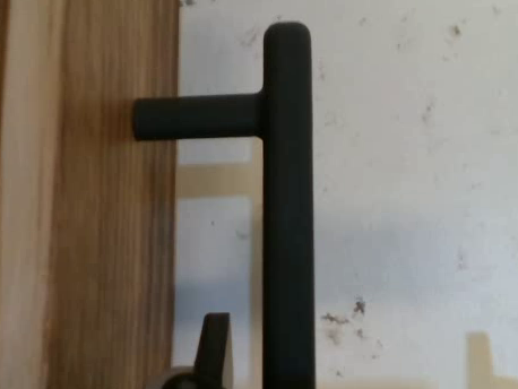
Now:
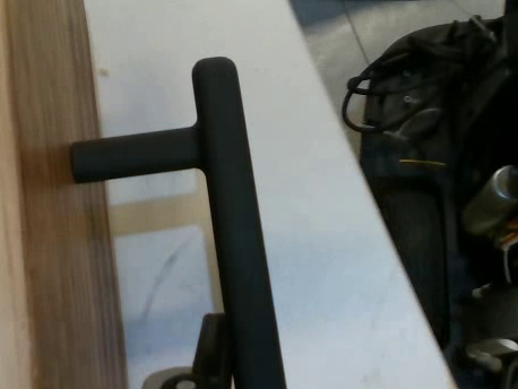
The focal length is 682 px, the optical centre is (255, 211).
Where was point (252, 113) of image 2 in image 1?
out of view
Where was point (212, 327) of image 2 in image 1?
on the gripper
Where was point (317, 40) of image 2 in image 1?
out of view
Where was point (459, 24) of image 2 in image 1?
out of view
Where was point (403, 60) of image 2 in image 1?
out of view
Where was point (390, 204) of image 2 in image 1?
out of view
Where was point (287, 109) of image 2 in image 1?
out of view
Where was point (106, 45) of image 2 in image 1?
out of view
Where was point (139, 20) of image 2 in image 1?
out of view
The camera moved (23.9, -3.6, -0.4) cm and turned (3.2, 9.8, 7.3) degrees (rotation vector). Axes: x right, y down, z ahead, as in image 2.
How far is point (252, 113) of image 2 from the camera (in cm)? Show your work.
Match in image 1: out of view, so can't triangulate
Depth by eye ≈ 28.5 cm
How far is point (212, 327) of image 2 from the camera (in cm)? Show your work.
Match in image 1: it moves with the camera, so can't triangulate
Depth by eye ≈ 16.6 cm
